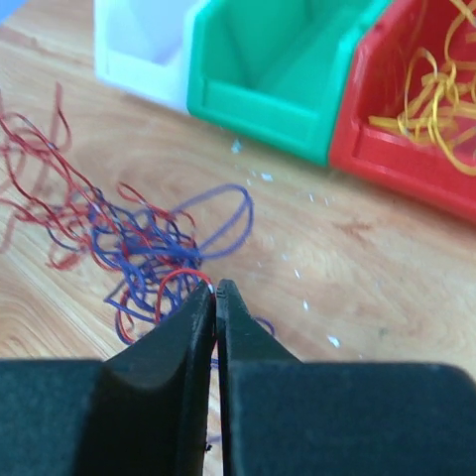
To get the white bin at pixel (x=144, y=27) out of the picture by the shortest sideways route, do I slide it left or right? left
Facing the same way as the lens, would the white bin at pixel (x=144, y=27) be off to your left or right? left
